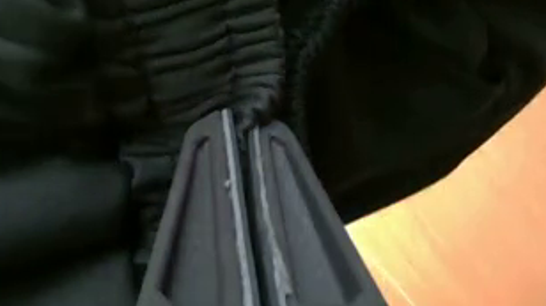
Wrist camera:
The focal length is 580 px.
Prompt: I want to know how far point (396, 230) is from the camera. (in m) Leave out the unit.
Response: 1.38

Prompt: how far away is point (530, 214) from the camera in this shot
(in m) Leave out the unit.
Response: 1.48

Prompt: Between point (431, 283) and point (447, 237), how far is it? (in m) Leave out the unit.
Response: 0.12

Prompt: depth of point (431, 283)
(in m) Leave out the unit.
Response: 1.36

